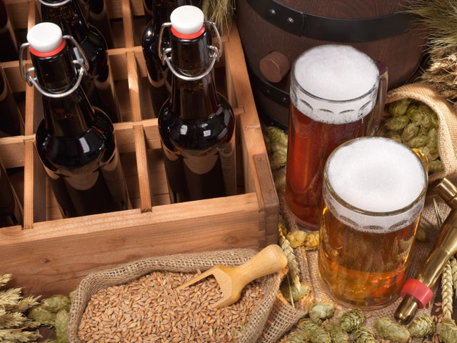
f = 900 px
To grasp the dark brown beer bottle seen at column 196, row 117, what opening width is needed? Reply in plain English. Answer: The dark brown beer bottle seen at column 196, row 117 measures 2.6 in across.
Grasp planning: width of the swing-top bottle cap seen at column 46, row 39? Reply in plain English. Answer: A grasp on the swing-top bottle cap seen at column 46, row 39 requires a jaw opening of about 1.0 in.
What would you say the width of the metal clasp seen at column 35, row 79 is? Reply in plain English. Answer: Side to side, the width of the metal clasp seen at column 35, row 79 is about 2.3 in.
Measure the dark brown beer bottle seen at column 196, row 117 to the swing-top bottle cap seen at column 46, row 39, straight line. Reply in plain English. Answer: Straight-line distance, the dark brown beer bottle seen at column 196, row 117 to the swing-top bottle cap seen at column 46, row 39: 6.0 in.
